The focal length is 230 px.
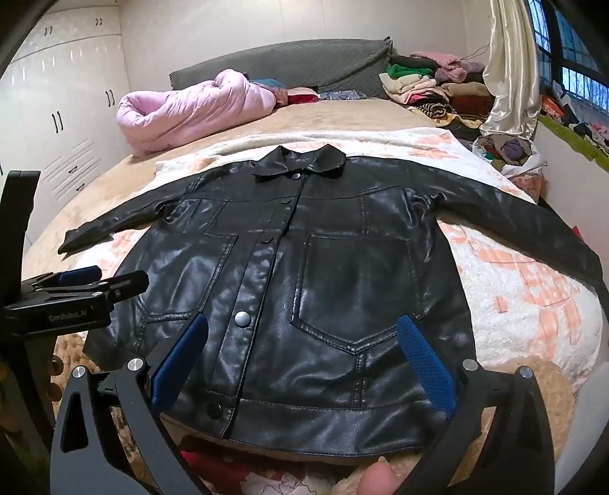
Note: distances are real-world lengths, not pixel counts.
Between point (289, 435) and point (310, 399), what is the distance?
3.6 cm

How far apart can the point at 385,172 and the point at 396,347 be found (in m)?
0.332

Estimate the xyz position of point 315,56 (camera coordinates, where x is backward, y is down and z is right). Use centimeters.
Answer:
(-153.6, -173.7, 11.7)

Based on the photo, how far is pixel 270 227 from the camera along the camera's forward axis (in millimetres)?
326

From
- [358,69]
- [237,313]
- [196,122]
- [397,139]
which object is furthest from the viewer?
[358,69]

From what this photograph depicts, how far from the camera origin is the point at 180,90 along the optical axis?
96.5cm

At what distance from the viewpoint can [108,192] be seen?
0.689m

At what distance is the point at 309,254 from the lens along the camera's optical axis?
27.4 cm

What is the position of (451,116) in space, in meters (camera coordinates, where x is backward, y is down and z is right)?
(-1.209, -0.965, 1.069)

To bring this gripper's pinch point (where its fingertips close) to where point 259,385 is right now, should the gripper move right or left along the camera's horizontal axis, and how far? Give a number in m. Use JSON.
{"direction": "left", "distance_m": 0.038}

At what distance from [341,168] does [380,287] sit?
0.298 metres

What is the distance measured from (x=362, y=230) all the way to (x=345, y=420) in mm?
229

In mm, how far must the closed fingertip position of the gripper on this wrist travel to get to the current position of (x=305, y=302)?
101

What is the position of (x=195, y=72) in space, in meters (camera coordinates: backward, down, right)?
(-1.634, -1.795, -1.077)

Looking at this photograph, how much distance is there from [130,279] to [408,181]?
40.6cm

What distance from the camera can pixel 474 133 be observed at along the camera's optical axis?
3.974 feet

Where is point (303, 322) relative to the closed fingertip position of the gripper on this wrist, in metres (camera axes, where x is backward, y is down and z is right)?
(-0.085, 0.030, -0.001)

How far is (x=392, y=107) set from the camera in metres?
1.203

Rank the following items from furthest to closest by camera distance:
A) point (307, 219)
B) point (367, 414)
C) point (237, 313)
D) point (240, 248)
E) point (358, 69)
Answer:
point (358, 69)
point (307, 219)
point (240, 248)
point (237, 313)
point (367, 414)

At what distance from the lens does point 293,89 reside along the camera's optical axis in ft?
5.379

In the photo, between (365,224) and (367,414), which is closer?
(367,414)

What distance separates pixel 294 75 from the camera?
165.8cm

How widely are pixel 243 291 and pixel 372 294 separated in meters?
0.136

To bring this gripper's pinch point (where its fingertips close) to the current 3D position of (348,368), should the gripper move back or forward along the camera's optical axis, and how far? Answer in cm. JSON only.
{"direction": "forward", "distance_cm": 4.9}

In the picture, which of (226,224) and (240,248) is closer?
(240,248)

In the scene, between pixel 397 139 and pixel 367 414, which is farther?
pixel 397 139

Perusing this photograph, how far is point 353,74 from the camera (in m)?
1.586
